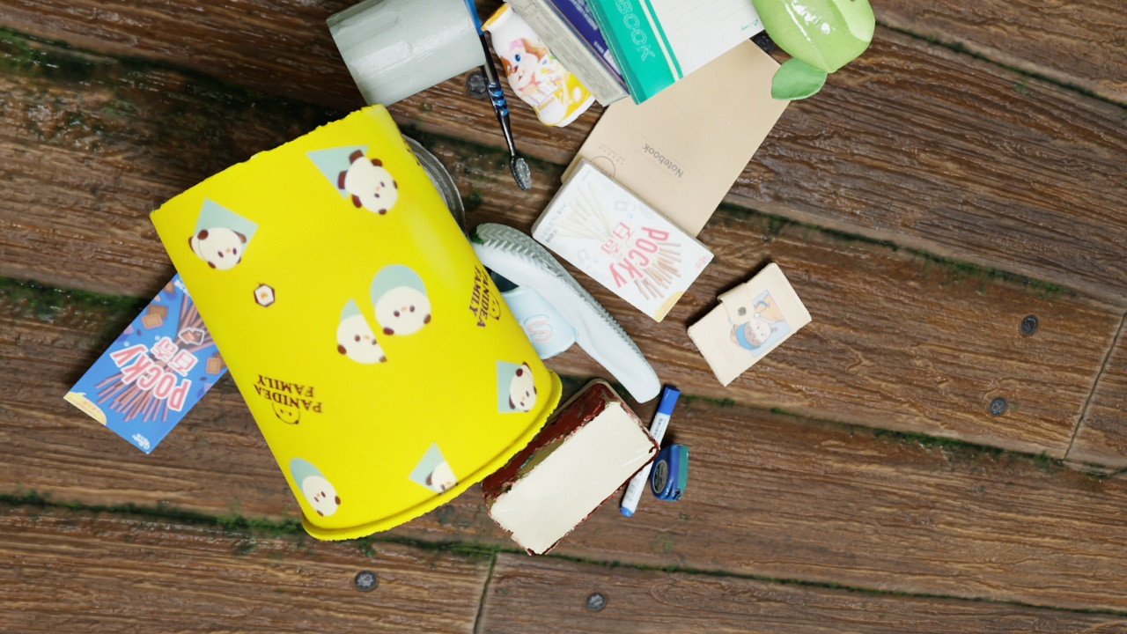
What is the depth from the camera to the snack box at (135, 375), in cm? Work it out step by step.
Opposite edges: (179, 276), (65, 399)
Actual span parallel to the image plane ≈ 14.7 cm
Span in pixels = sqrt((179 - 65)^2 + (399 - 276)^2) = 168 px
Focal length ≈ 810 px
Depth = focal length * actual span / span in pixels = 810 * 14.7 / 168 = 70.9 cm
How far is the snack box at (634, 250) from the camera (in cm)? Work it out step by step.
Opposite edges: (555, 195), (687, 289)
Actual span parallel to the image plane ≈ 15.3 cm
Span in pixels = sqrt((687 - 555)^2 + (289 - 195)^2) = 162 px
Depth = focal length * actual span / span in pixels = 810 * 15.3 / 162 = 76.5 cm
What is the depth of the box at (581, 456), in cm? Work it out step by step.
Opposite edges: (501, 527), (632, 410)
Actual span parallel to the image plane ≈ 17.3 cm
Span in pixels = sqrt((632 - 501)^2 + (527 - 410)^2) = 176 px
Depth = focal length * actual span / span in pixels = 810 * 17.3 / 176 = 79.6 cm
